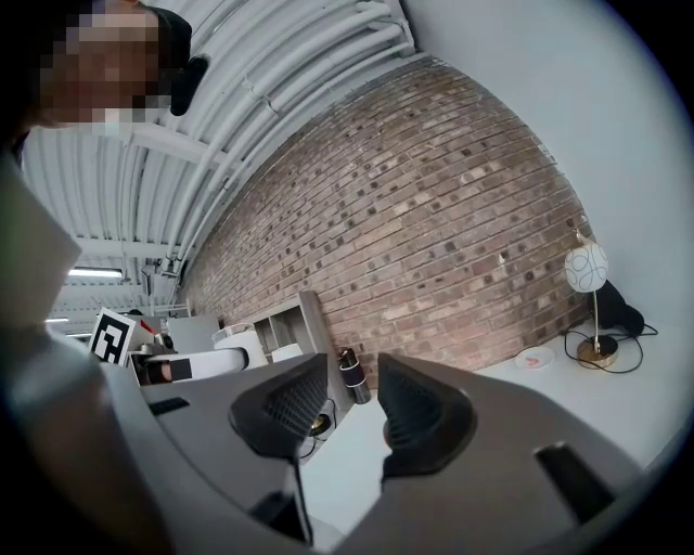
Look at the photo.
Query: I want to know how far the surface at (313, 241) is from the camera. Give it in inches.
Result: 34.7 inches.
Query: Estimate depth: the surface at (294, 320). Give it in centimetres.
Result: 91.9 centimetres.
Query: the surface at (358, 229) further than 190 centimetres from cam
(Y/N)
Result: N.
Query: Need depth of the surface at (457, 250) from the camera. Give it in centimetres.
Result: 58.2 centimetres.
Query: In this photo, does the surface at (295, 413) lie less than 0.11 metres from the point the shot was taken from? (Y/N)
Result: Y.
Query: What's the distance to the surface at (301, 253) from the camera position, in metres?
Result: 0.919 metres.
